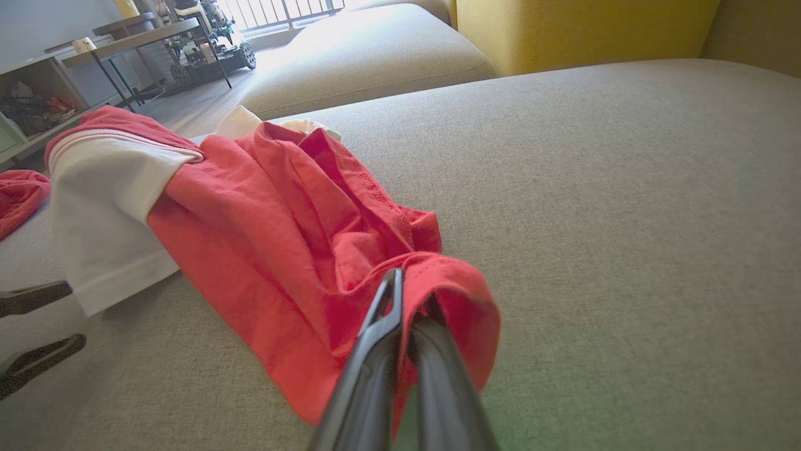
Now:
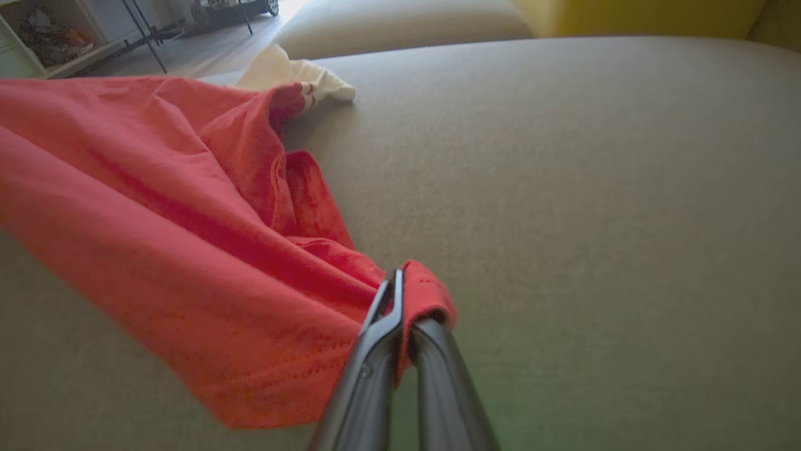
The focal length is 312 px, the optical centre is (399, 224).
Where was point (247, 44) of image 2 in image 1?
[226, 97]
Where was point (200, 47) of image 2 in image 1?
[181, 104]
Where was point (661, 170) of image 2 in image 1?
[634, 218]
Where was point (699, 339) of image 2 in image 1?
[700, 434]
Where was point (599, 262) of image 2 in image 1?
[577, 340]
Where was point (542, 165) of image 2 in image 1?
[507, 222]
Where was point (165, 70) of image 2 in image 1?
hidden
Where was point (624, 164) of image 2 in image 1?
[594, 214]
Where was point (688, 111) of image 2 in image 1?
[655, 146]
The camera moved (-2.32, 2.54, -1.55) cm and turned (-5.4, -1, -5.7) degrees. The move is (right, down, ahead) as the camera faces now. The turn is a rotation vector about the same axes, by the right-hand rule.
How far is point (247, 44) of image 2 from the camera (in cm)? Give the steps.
Match in image 1: (226, 97)
Lens distortion: small
With the camera's turn undone = (226, 97) rotated by (5.4, 1, 5.7) degrees = (241, 45)
Parallax in x = 241 - 247 = -6 px, too small to triangulate
Depth by eye ≈ 191.3 cm
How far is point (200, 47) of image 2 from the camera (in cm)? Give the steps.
Match in image 1: (181, 104)
Lens distortion: small
With the camera's turn undone = (181, 104) rotated by (5.4, 1, 5.7) degrees = (194, 49)
Parallax in x = 194 - 200 = -6 px, too small to triangulate
Depth by eye ≈ 203.6 cm
